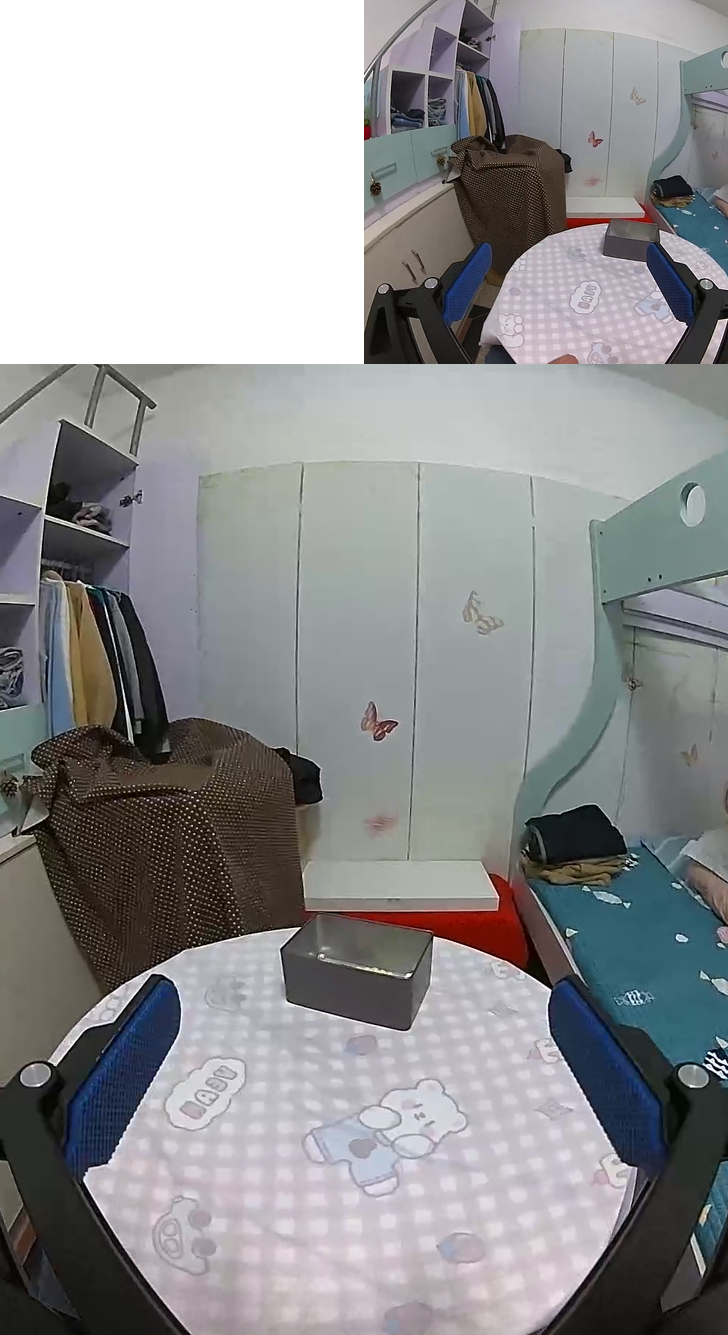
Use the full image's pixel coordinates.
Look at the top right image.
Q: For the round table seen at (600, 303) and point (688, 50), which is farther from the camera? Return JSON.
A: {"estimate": "point (688, 50)"}
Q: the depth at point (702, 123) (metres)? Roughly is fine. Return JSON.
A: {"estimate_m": 1.27}
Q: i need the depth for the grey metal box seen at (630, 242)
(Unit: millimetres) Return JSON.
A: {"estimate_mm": 430}
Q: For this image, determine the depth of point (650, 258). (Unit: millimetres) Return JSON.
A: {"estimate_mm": 96}
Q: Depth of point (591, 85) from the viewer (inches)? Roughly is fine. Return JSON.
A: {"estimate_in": 54}
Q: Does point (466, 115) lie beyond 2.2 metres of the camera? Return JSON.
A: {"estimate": false}
